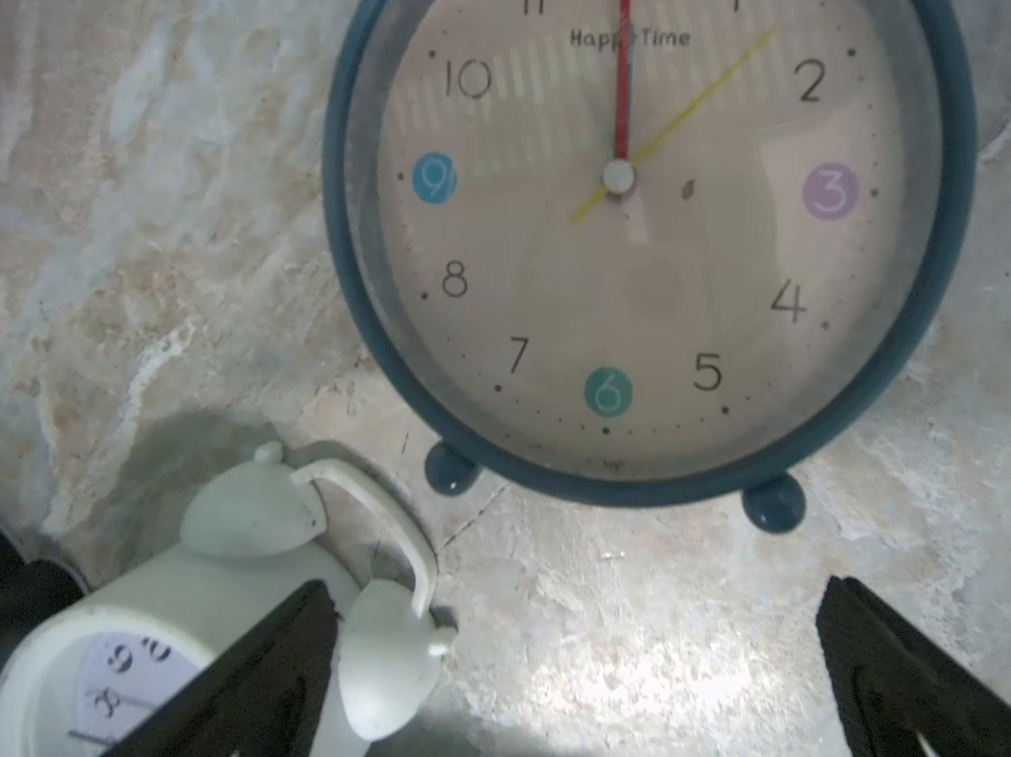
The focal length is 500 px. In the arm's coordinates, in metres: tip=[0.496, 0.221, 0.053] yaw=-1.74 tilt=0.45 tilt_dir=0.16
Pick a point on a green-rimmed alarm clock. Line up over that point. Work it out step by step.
Green-rimmed alarm clock: pixel (652, 134)
Spot straight below the gripper: (598, 506)
Offset right in the picture ≈ 0.014 m
Offset up in the picture ≈ 0.093 m
Picture right, in the arm's axes = (cos(yaw), sin(yaw)) = (cos(-1.74), sin(-1.74)) = (-0.168, -0.986)
Picture up, in the arm's axes = (-sin(yaw), cos(yaw)) = (0.986, -0.168)
Move = offset right × picture right + offset up × picture up = 0.014 × (-0.168, -0.986) + 0.093 × (0.986, -0.168) = (0.089, -0.029) m
Goal = tip + move = (0.496, 0.221) + (0.089, -0.029) = (0.585, 0.192) m
Distance to move = √(0.089² + (-0.029)²) = 0.094 m
Already lined up (within 0.02 m)? 0.094 ≥ 0.02, so no
